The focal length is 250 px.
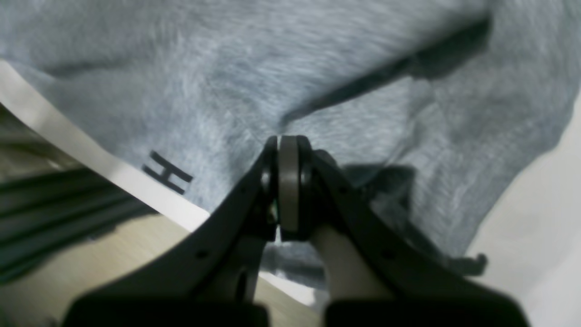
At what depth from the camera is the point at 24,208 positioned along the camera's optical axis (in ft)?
0.64

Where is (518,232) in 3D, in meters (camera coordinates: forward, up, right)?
(0.167, -0.046, 0.154)

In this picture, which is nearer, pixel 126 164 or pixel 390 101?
pixel 390 101

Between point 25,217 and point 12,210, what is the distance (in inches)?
0.40

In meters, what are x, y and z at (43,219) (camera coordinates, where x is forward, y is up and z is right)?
(0.203, -0.046, -0.205)

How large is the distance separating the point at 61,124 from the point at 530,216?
0.38 meters

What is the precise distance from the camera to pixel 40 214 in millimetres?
203

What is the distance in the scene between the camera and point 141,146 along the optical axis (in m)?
0.21

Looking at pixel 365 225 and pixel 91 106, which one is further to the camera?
pixel 91 106

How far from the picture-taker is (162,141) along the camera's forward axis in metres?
0.21

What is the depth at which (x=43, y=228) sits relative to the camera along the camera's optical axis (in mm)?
203

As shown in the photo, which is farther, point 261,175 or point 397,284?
point 261,175

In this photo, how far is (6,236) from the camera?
17.7 centimetres

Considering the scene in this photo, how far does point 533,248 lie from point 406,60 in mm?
154

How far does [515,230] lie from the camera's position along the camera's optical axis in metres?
0.17

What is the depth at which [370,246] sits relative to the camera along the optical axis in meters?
0.06

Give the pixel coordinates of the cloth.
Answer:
[317, 68]
